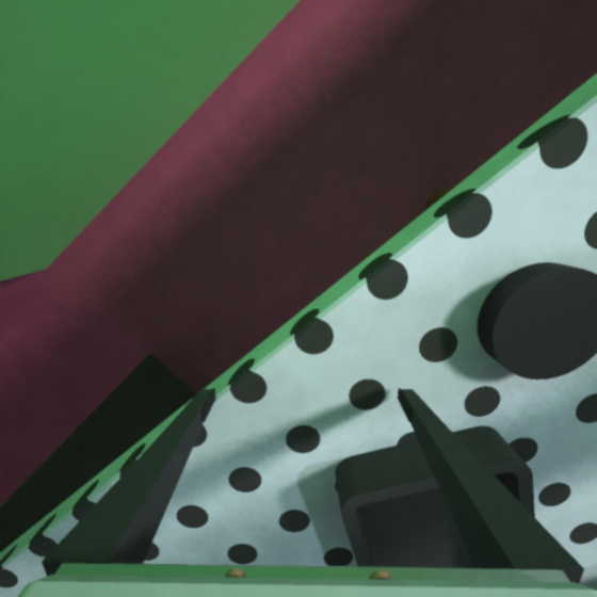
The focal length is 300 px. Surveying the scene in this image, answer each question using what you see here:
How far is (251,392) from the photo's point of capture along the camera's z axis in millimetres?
169

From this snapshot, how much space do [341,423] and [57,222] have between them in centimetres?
74.0

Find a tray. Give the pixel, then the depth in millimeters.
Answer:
(421,514), 195 millimeters

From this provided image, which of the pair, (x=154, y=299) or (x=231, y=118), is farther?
(x=154, y=299)

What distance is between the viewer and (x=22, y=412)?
0.902 metres

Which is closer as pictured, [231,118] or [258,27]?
[258,27]

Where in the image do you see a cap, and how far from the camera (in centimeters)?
(541, 320), 14.3 centimeters

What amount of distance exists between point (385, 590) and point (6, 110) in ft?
1.770

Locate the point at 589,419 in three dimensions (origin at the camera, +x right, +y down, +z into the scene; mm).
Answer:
(175, 73, 178)

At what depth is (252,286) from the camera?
79.4 cm

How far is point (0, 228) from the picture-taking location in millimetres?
510

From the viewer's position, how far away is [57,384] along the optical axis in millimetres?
875

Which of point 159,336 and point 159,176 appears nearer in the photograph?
point 159,176

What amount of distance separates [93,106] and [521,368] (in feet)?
1.969

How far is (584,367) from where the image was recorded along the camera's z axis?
0.548ft

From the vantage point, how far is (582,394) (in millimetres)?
173

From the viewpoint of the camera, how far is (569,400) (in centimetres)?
17.4

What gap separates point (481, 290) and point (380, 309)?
5.3cm

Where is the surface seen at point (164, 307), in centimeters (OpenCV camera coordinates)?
(-36.7, 2.5, 80.8)
